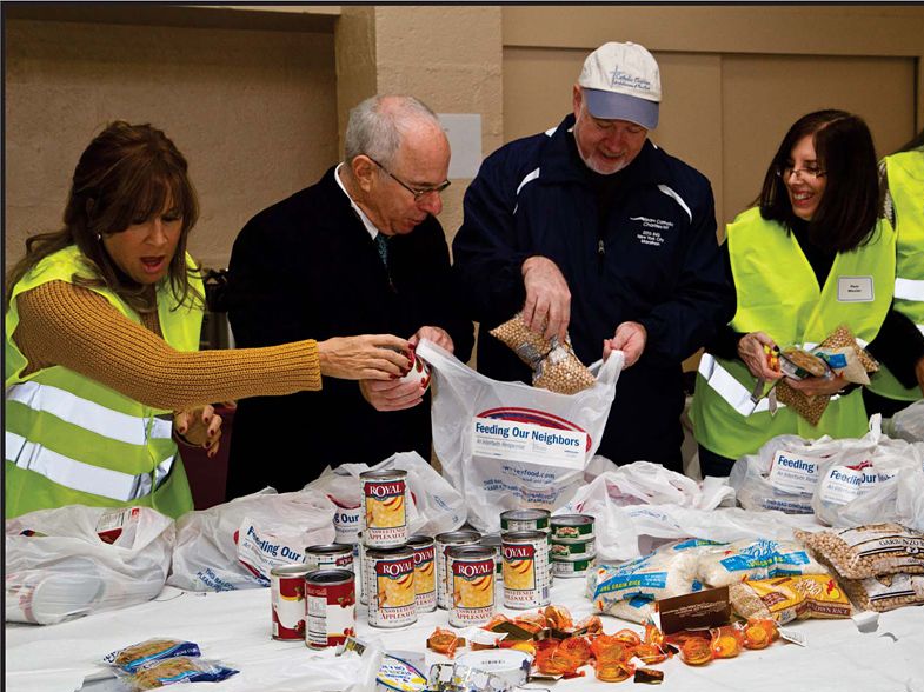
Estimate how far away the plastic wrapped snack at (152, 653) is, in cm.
169.4
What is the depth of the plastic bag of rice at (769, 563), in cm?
192.4
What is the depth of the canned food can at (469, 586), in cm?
183.1
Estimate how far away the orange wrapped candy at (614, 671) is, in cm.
163.3
